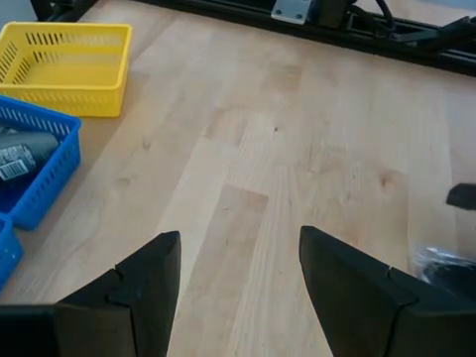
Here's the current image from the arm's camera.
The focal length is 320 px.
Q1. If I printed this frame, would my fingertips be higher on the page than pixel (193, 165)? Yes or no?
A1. no

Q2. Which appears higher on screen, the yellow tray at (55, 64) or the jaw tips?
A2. the yellow tray at (55, 64)

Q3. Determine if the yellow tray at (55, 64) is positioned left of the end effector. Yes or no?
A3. yes

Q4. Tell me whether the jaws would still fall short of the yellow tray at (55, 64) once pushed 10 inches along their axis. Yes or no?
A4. yes

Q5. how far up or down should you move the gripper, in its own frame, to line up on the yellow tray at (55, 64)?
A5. 2.2 inches up

